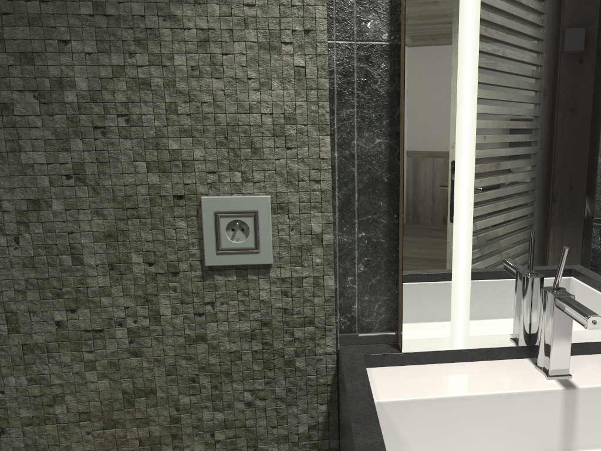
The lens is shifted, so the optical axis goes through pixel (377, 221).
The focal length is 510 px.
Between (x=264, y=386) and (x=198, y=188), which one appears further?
(x=264, y=386)

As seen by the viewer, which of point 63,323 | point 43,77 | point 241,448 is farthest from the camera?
point 241,448

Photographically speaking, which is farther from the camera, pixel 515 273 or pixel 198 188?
pixel 515 273

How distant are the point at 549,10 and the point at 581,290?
0.53m

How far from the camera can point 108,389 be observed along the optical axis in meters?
0.97

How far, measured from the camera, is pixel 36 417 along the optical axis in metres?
0.96

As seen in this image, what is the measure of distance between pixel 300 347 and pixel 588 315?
21.0 inches

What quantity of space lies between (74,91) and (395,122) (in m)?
0.56

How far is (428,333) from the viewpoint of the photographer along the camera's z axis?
0.99m

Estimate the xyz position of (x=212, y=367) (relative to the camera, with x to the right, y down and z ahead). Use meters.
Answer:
(-0.32, 0.28, 0.99)

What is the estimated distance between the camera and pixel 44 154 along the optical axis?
88 centimetres

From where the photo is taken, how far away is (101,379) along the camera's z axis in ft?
3.17

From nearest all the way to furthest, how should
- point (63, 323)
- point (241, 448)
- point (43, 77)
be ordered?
point (43, 77), point (63, 323), point (241, 448)

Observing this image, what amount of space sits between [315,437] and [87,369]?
0.46 meters

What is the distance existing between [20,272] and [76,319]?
13 cm

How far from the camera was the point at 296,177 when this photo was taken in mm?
947

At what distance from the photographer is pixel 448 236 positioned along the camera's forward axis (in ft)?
3.15

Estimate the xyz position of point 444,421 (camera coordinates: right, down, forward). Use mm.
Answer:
(115, 347, 890)

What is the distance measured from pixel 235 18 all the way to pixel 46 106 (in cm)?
35

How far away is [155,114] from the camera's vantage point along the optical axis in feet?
2.95

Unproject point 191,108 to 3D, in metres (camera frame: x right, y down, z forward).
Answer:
(-0.33, -0.20, 0.90)

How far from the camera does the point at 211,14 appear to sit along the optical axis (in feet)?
2.89

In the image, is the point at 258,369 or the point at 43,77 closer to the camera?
the point at 43,77
